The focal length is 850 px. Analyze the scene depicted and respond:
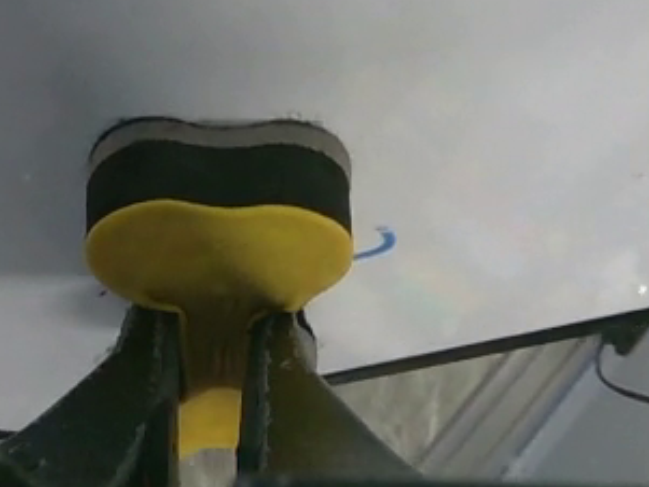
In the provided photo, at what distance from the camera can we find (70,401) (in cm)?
9.0

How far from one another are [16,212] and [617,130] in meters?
0.096

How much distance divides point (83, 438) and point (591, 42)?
0.080 meters

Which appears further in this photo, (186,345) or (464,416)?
(464,416)

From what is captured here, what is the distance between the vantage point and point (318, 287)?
0.424 ft

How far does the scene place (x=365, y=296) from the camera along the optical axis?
16.5 centimetres

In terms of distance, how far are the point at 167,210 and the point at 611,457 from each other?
0.495 meters

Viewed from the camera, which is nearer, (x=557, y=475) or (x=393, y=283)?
(x=393, y=283)

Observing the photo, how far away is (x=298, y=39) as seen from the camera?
112mm

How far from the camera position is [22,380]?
0.192 meters

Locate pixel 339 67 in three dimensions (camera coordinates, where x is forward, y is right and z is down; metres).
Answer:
(0.117, 0.002, -0.024)

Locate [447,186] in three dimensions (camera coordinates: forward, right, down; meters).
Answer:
(0.139, 0.020, -0.009)

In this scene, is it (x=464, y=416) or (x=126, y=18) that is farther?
(x=464, y=416)

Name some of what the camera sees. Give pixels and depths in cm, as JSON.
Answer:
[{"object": "yellow eraser", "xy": [216, 255], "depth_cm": 12.2}]

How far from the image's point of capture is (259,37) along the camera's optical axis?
111 millimetres

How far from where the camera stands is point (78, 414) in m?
0.088

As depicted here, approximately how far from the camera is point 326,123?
12.6 centimetres

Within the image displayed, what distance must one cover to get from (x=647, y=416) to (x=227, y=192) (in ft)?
1.688
